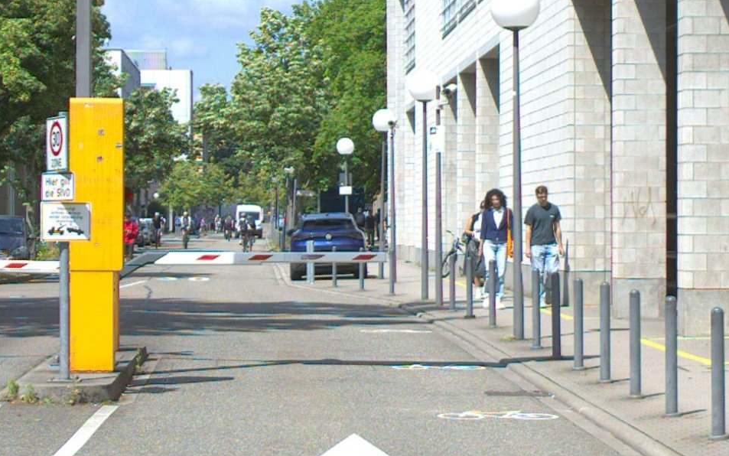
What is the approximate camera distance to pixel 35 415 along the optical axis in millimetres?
18549

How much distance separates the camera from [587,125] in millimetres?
40420

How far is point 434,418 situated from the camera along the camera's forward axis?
19058mm

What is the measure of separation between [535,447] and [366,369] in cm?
784

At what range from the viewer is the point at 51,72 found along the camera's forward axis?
198ft

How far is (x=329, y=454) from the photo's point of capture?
15973 mm

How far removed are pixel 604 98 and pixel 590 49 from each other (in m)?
0.78

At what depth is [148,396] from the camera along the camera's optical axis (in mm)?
20439

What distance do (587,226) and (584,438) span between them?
23104 mm

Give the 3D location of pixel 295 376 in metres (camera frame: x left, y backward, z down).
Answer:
(0.61, -23.31, 1.32)

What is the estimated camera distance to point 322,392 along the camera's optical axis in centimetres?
2123

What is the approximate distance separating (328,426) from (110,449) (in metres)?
2.25

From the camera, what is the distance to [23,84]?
66856mm

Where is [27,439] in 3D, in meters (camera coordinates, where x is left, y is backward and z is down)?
(2.15, -16.69, 1.34)

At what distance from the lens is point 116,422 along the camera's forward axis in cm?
1810

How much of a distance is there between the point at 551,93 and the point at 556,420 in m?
27.1

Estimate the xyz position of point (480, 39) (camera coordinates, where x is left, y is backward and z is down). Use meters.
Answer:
(-2.72, -61.95, -4.41)
